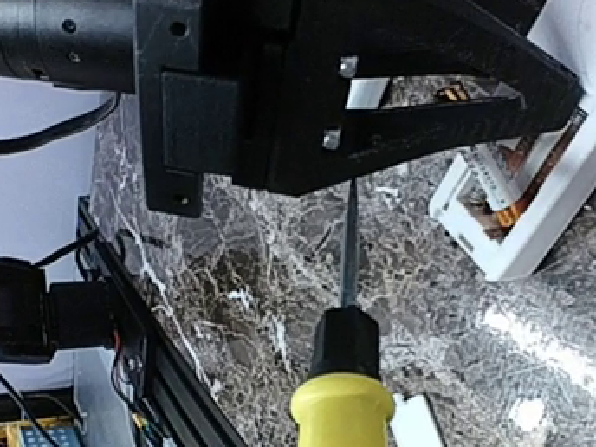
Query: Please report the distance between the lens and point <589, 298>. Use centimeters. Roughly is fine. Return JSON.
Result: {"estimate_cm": 16}
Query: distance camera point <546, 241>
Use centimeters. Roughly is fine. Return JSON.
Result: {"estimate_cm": 16}
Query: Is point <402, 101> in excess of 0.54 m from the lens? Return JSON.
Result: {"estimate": false}
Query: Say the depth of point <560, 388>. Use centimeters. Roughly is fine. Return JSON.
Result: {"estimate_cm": 16}
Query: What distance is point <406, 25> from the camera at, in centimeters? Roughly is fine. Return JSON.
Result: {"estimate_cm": 11}
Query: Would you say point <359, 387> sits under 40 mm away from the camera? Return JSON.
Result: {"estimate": false}
